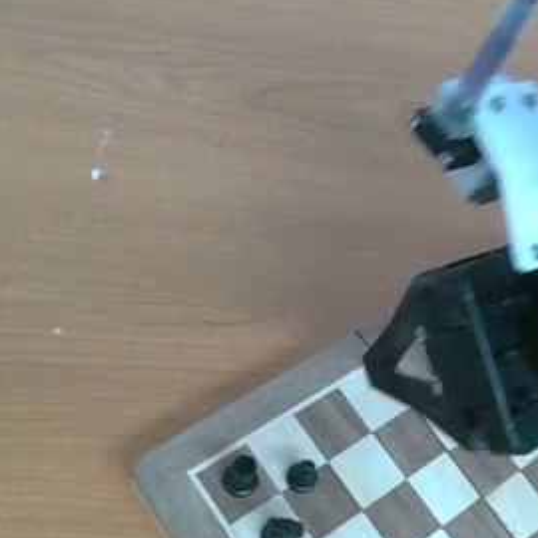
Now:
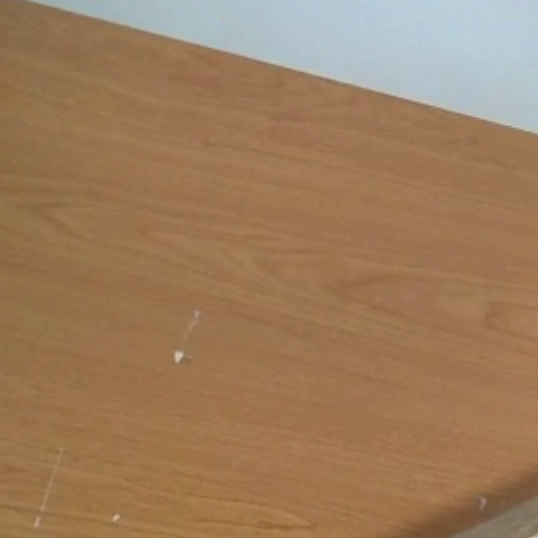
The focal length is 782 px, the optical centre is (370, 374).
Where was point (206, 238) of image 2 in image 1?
[104, 56]
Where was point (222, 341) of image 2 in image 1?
[137, 156]
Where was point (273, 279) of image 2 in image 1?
[181, 93]
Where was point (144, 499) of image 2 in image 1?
[83, 310]
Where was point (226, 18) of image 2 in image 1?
out of view
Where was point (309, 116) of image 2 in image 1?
out of view
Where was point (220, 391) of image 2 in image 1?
[143, 204]
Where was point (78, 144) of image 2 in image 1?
out of view
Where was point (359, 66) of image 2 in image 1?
out of view
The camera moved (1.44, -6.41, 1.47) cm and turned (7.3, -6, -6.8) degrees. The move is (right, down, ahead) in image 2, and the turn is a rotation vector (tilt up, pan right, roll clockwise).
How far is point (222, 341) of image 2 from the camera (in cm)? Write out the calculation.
Same point in image 1: (137, 156)
Lens distortion: small
Corrected for the turn = (137, 156) rotated by (-7.3, 6, 6.8) degrees = (249, 244)
Parallax in y = 244 - 341 = -97 px
Pixels from centre = 244 - 374 = -130 px
Depth = (focal length * move down - pixels from centre * move ahead) / parallax = (782 * (-6.41) - (-130) * 1.47) / (-97) = (-5012.62 - (-191.1)) / (-97) = -4821.52 / (-97) = 49.7 cm
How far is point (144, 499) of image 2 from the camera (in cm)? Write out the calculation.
Same point in image 1: (83, 310)
Lens distortion: small
Corrected for the turn = (83, 310) rotated by (-7.3, 6, 6.8) degrees = (177, 383)
Parallax in y = 383 - 499 = -116 px
Pixels from centre = 383 - 374 = 9 px
Depth = (focal length * move down - pixels from centre * move ahead) / parallax = (782 * (-6.41) - 9 * 1.47) / (-116) = (-5012.62 - 13.23) / (-116) = -5025.85 / (-116) = 43.3 cm
